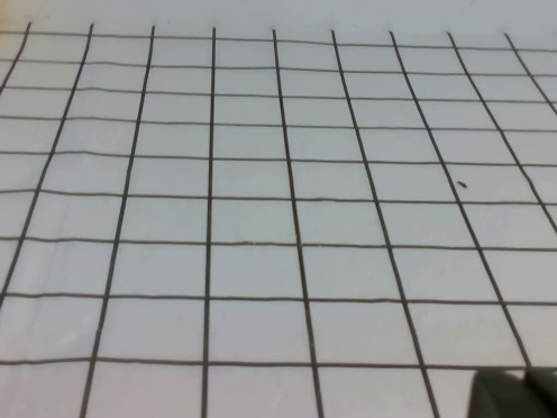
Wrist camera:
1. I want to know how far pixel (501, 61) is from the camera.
approx. 0.605 m
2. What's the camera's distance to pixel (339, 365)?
approx. 0.341 m
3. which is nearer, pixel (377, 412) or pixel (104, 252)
pixel (377, 412)
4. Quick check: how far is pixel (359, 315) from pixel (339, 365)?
approx. 0.037 m
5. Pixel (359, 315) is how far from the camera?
approx. 0.367 m
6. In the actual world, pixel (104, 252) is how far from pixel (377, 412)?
approx. 0.173 m
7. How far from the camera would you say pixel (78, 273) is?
approx. 0.368 m
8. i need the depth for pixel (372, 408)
approx. 0.325 m
